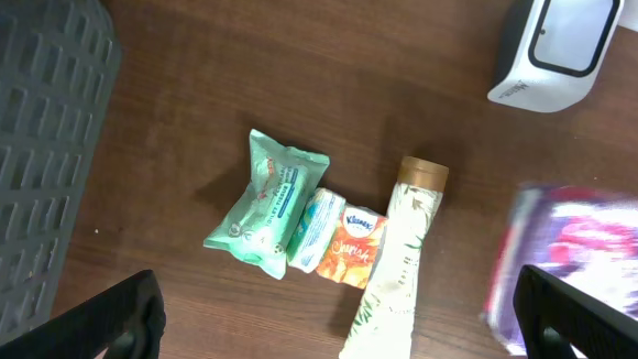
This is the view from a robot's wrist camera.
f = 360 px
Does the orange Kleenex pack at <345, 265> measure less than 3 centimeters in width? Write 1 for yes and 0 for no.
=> 0
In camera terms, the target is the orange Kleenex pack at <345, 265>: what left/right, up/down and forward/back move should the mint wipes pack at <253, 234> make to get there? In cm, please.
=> Right by 8.3 centimeters, down by 3.6 centimeters and forward by 2.6 centimeters
